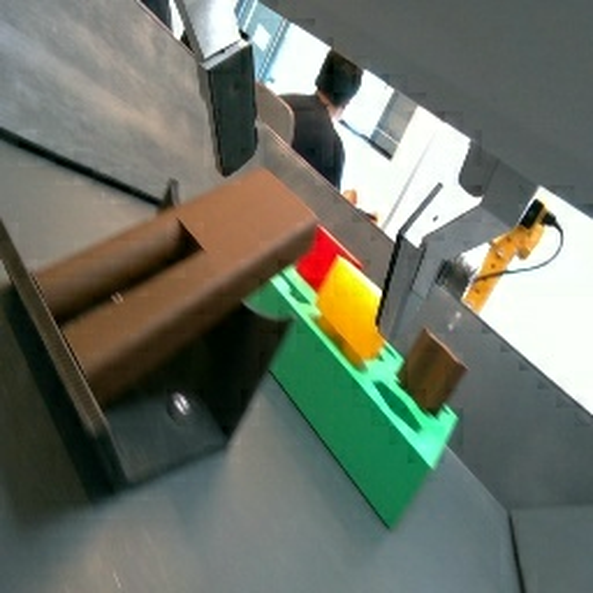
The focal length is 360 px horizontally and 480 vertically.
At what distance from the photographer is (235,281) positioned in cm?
19.7

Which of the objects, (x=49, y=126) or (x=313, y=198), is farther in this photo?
(x=313, y=198)

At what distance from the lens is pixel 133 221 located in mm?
377

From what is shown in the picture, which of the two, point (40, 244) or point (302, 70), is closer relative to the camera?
point (40, 244)

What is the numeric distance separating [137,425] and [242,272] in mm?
79

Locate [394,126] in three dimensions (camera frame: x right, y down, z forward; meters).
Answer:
(0.889, -1.081, 3.043)

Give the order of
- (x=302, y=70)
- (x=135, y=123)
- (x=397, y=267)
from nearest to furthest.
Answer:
1. (x=397, y=267)
2. (x=135, y=123)
3. (x=302, y=70)

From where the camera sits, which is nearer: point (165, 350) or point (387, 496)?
point (165, 350)

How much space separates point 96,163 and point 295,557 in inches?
13.96

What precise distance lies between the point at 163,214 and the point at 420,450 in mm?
220

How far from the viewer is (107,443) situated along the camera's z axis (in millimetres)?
131

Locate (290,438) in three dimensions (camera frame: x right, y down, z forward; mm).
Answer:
(1, 81, 273)

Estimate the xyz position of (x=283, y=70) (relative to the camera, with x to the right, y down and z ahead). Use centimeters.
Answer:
(-6.5, -183.7, 389.6)

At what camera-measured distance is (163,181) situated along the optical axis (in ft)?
1.54

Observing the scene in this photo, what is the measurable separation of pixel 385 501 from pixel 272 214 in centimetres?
18.3

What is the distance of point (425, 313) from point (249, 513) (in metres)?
0.46

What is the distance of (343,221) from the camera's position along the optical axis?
0.65m

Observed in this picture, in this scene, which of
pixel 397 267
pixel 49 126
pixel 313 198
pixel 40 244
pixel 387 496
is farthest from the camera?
pixel 313 198

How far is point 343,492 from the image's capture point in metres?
0.27

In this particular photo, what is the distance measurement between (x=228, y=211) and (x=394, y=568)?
0.21 meters

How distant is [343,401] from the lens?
29.6 cm

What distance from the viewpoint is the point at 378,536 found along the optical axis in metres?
0.26

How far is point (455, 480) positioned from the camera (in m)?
0.45
